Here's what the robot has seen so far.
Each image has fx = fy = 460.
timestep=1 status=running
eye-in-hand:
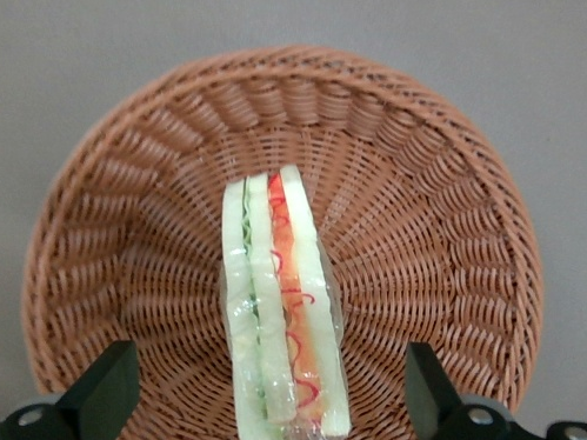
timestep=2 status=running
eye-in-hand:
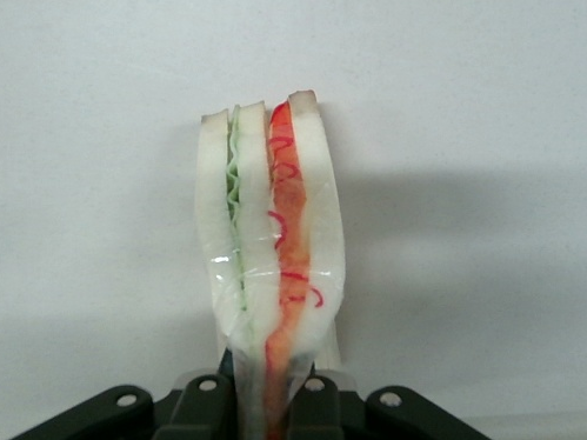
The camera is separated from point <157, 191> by 214 mm.
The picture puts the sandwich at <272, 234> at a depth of 145 mm.
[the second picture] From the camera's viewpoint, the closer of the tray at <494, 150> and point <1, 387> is the tray at <494, 150>.
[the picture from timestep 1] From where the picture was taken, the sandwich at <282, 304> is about 213 mm away.
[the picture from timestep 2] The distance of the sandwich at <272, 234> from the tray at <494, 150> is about 123 mm.
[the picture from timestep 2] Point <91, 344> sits 233 mm from the camera.
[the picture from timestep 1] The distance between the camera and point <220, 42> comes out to 294 mm.
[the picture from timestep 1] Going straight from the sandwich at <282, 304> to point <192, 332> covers 112 mm.
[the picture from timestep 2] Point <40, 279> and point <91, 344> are 40 mm apart.
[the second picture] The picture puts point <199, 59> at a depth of 199 mm.
